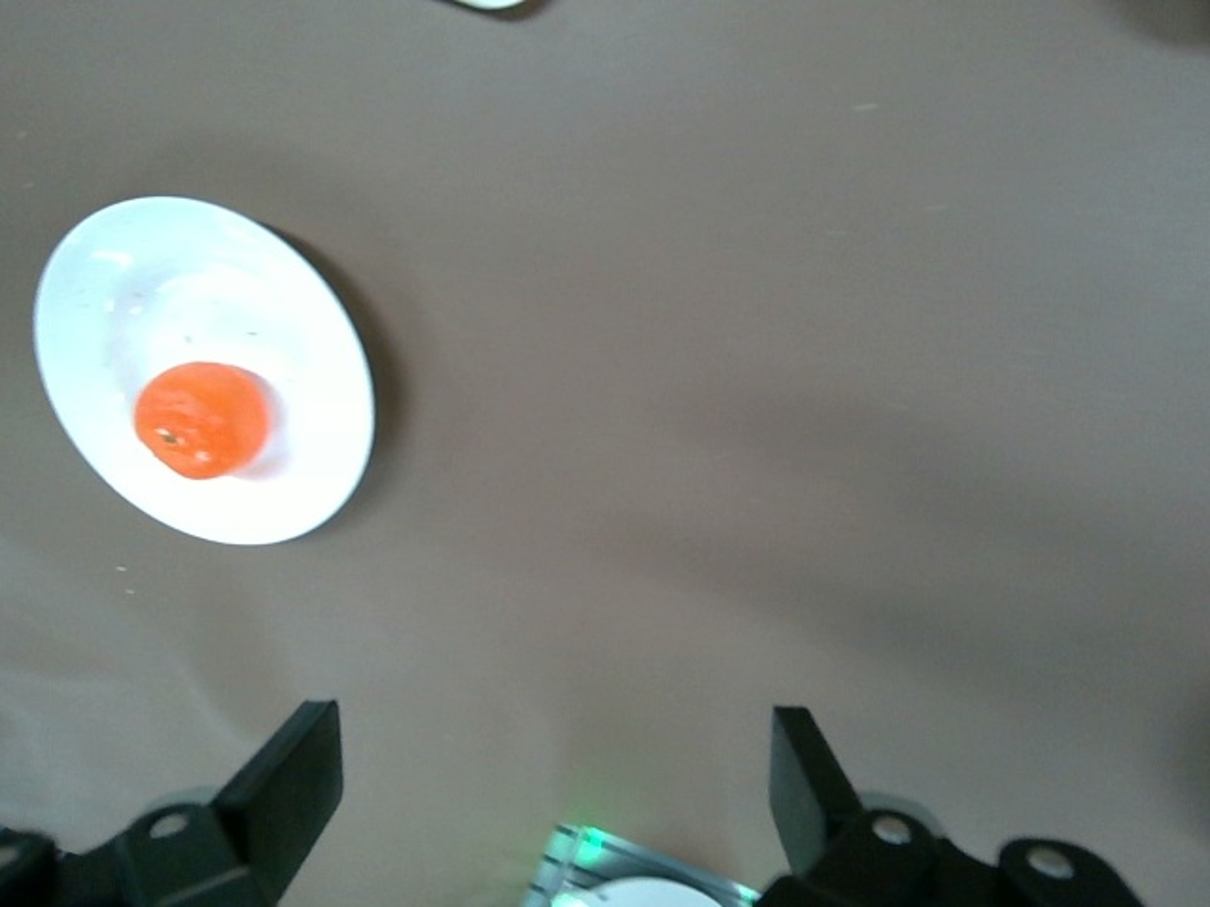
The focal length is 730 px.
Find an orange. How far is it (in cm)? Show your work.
Position in the image: (201, 418)
Endpoints: (207, 361), (207, 479)
Span in pixels = 479 - 361 = 118 px
Physical span ≈ 7.4 cm
Depth = focal length · physical span / span in pixels = 730 · 7.4 / 118 = 45.8 cm
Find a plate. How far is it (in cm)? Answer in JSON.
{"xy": [114, 305], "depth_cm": 46.6}
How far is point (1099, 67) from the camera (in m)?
0.36
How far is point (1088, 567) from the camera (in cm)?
45.3
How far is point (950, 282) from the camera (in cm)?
40.4
